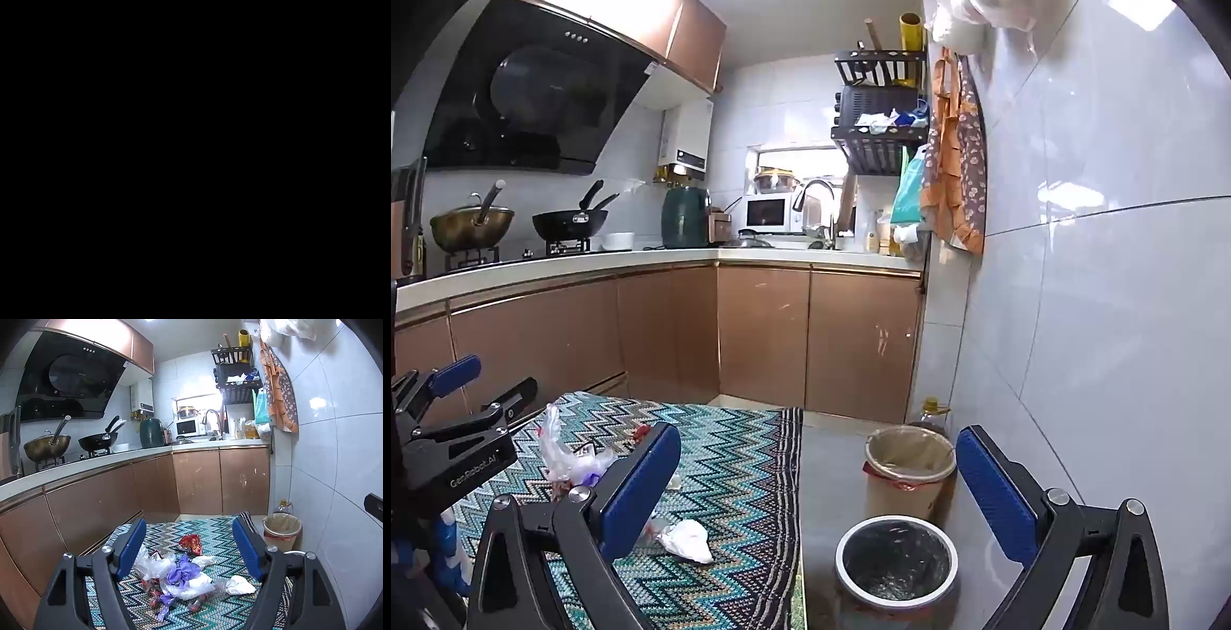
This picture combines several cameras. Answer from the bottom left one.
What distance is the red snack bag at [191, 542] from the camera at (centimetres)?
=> 42.2 cm
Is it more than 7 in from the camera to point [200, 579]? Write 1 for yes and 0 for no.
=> 1
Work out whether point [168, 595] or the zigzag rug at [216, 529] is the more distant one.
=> the zigzag rug at [216, 529]
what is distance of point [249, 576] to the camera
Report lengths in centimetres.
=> 30.2 cm
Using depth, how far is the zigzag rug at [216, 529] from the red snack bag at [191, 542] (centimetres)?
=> 16.4 cm
